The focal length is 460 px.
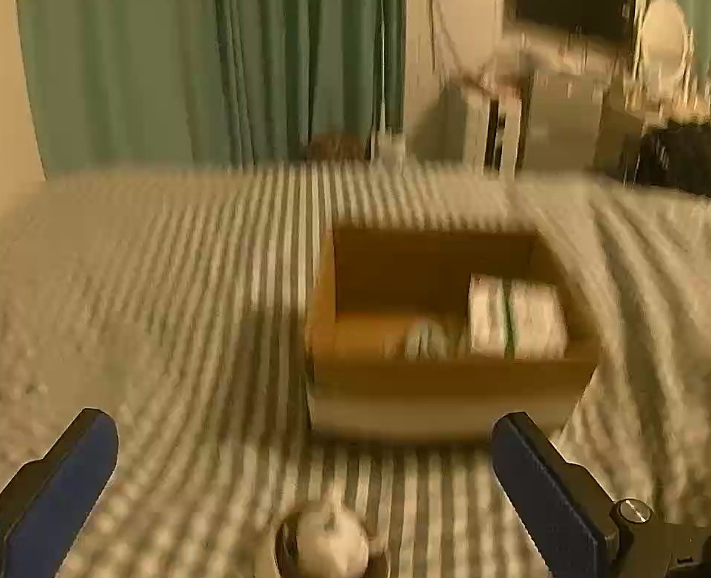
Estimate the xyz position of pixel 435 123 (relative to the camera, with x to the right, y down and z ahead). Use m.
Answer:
(0.435, -0.855, 2.250)

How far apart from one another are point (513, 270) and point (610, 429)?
7.25 inches

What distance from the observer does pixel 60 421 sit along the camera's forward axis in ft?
1.060

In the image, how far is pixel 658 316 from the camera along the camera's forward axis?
0.445 meters

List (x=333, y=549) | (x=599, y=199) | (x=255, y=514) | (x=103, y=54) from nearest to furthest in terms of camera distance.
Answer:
1. (x=333, y=549)
2. (x=255, y=514)
3. (x=599, y=199)
4. (x=103, y=54)

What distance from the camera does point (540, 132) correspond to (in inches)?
73.87

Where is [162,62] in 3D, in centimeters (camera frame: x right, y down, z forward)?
(-63.7, -77.7, 131.1)

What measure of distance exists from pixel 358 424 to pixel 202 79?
188.6 cm

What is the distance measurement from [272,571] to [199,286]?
361 millimetres

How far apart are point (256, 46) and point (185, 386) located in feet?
7.013

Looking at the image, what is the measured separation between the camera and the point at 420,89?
7.108 ft

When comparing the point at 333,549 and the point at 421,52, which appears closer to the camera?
the point at 333,549

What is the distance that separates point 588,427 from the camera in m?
0.372

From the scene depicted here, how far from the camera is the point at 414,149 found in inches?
91.96

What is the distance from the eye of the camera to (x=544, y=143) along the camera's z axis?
74.94 inches

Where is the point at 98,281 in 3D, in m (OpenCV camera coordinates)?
(-0.309, -0.009, 0.488)

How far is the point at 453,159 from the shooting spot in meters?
2.061

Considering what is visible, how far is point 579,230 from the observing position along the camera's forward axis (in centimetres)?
62.1

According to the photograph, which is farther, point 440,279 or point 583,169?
point 583,169

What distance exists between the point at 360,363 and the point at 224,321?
0.787 ft

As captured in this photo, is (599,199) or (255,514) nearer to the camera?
(255,514)

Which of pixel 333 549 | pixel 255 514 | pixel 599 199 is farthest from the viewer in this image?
pixel 599 199

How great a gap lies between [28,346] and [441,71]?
2227 mm
